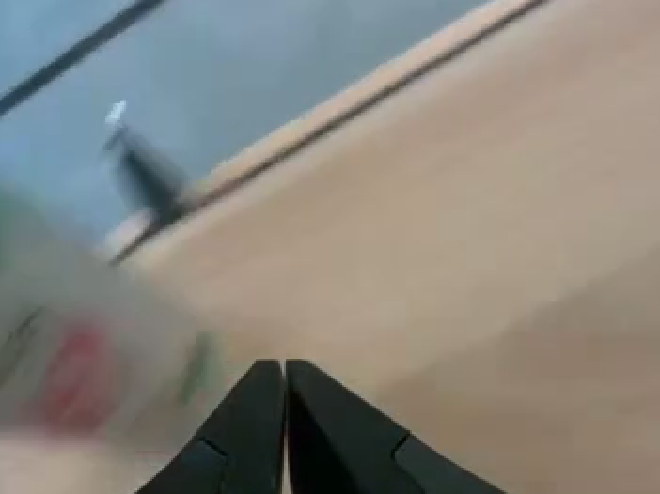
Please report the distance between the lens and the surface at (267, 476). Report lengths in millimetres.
63 millimetres.
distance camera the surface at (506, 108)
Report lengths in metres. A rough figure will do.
0.22 metres or so.
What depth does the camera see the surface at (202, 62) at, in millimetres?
I'd estimate 1464 millimetres.
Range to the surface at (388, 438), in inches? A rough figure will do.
3 inches from the camera.
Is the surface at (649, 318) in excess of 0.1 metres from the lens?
Yes.
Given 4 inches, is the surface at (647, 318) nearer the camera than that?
No.
